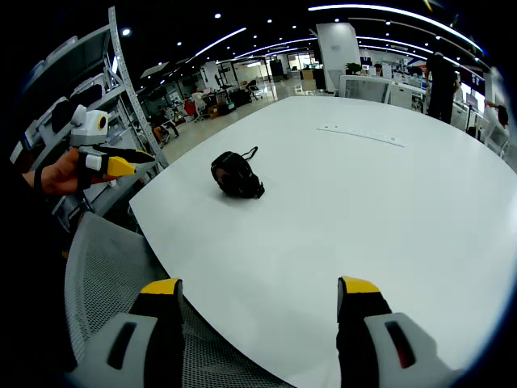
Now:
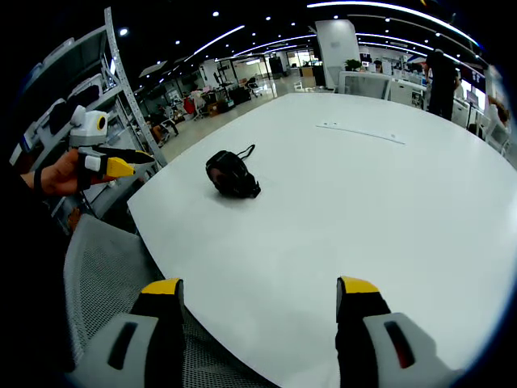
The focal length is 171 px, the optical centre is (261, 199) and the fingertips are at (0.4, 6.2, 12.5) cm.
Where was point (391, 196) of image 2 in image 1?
[391, 197]
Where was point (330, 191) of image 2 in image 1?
[331, 192]
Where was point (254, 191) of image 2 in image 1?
[257, 192]
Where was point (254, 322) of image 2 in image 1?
[254, 322]
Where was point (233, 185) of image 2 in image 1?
[237, 185]
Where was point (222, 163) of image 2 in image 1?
[228, 164]
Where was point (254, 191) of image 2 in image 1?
[258, 192]
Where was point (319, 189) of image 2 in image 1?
[320, 190]
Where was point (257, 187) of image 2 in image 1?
[261, 188]
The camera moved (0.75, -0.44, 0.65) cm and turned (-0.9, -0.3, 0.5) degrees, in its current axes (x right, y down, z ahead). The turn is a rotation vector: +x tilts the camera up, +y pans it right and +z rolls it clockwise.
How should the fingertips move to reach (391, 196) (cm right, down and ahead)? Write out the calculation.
Same point in image 1: (391, 197)
Lens distortion: too large to triangulate
Estimated depth ≈ 24.3 cm
Right of the camera ≈ 23.4 cm
Down from the camera ≈ -0.5 cm
Offset = (right, down, depth) - fingertips = (23.4, -0.5, 24.3) - (0.4, 6.2, 12.5) = (23.0, -6.7, 11.8) cm
Is that point where the fingertips would close? no
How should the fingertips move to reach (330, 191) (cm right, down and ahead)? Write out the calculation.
Same point in image 1: (331, 192)
Lens distortion: small
Corrected for the turn = (331, 192) rotated by (0.9, 0.3, -0.5) degrees = (332, 189)
Disparity in x = 332 - 330 = 2 px, too small to triangulate
Estimated depth ≈ 29.1 cm
Right of the camera ≈ 12.5 cm
Down from the camera ≈ -1.6 cm
Offset = (right, down, depth) - fingertips = (12.5, -1.6, 29.1) - (0.4, 6.2, 12.5) = (12.1, -7.8, 16.6) cm
Is that point where the fingertips would close? no
